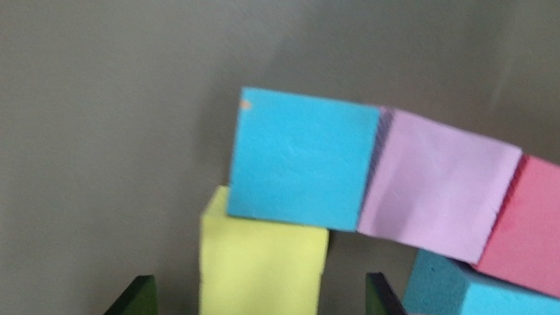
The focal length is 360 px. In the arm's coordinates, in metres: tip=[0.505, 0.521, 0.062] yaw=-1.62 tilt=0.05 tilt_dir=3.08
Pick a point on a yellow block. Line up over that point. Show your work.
Yellow block: pixel (261, 266)
Where the gripper would land: (261, 276)
Offset right in the picture ≈ 0.000 m
Offset up in the picture ≈ 0.004 m
Picture right, in the arm's axes = (cos(yaw), sin(yaw)) = (cos(-1.62), sin(-1.62)) = (-0.049, -0.999)
Picture up, in the arm's axes = (-sin(yaw), cos(yaw)) = (0.999, -0.049)
Move = offset right × picture right + offset up × picture up = 0.000 × (-0.049, -0.999) + 0.004 × (0.999, -0.049) = (0.004, 0.000) m
Target = tip + move = (0.505, 0.521) + (0.004, 0.000) = (0.509, 0.521) m
Length of the move = √(0.004² + 0.000²) = 0.004 m
Lined up already (within 0.02 m)? 0.004 < 0.02, so yes
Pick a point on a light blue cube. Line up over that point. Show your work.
Light blue cube: pixel (304, 146)
Where the gripper would land: (261, 276)
Offset right in the picture ≈ 0.020 m
Offset up in the picture ≈ 0.060 m
Picture right, in the arm's axes = (cos(yaw), sin(yaw)) = (cos(-1.62), sin(-1.62)) = (-0.049, -0.999)
Picture up, in the arm's axes = (-sin(yaw), cos(yaw)) = (0.999, -0.049)
Move = offset right × picture right + offset up × picture up = 0.020 × (-0.049, -0.999) + 0.060 × (0.999, -0.049) = (0.059, -0.023) m
Target = tip + move = (0.505, 0.521) + (0.059, -0.023) = (0.564, 0.498) m
Length of the move = √(0.059² + (-0.023)²) = 0.063 m
Lined up already (within 0.02 m)? 0.063 ≥ 0.02, so no
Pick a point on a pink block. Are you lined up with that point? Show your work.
Pink block: pixel (441, 176)
Where the gripper would land: (261, 276)
Offset right in the picture ≈ 0.082 m
Offset up in the picture ≈ 0.046 m
Picture right, in the arm's axes = (cos(yaw), sin(yaw)) = (cos(-1.62), sin(-1.62)) = (-0.049, -0.999)
Picture up, in the arm's axes = (-sin(yaw), cos(yaw)) = (0.999, -0.049)
Move = offset right × picture right + offset up × picture up = 0.082 × (-0.049, -0.999) + 0.046 × (0.999, -0.049) = (0.042, -0.084) m
Target = tip + move = (0.505, 0.521) + (0.042, -0.084) = (0.547, 0.437) m
Length of the move = √(0.042² + (-0.084)²) = 0.094 m
Lined up (within 0.02 m)? 0.094 ≥ 0.02, so no
